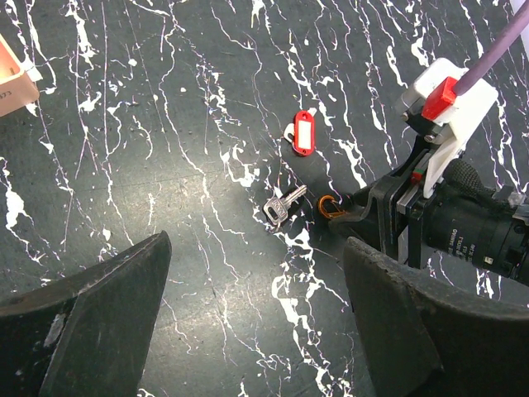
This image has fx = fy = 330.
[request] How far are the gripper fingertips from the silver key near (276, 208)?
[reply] 17.1 cm
